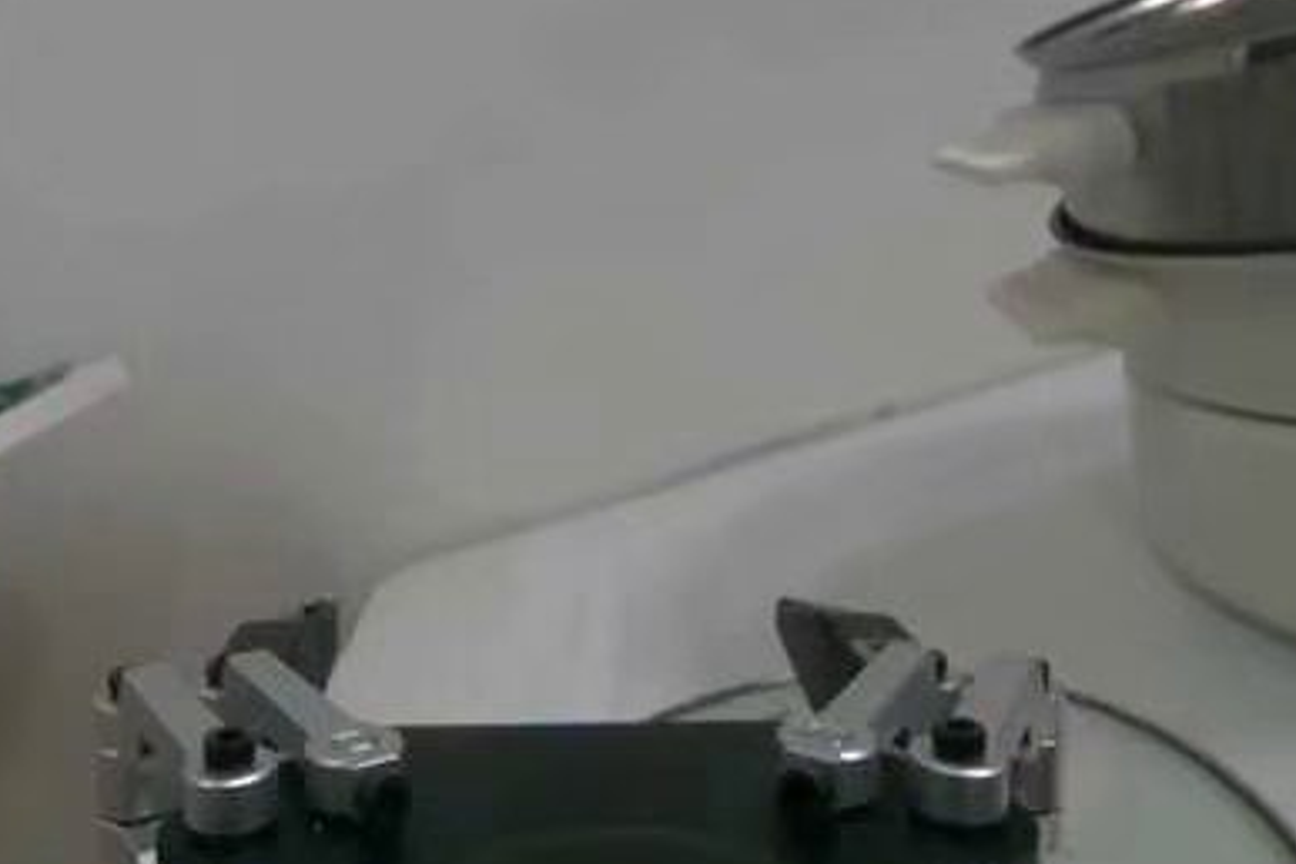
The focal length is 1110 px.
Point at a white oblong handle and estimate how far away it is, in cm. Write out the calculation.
Pixel: (1063, 145)
Edge pixels: (949, 147), (1136, 147)
Span in pixels = 1136 - 949 = 187 px
Actual span ~ 6.5 cm
Distance from the camera = focal length * actual span / span in pixels = 1110 * 6.5 / 187 = 38.6 cm
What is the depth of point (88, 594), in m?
0.83
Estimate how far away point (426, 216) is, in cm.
73.3
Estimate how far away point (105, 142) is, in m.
0.75
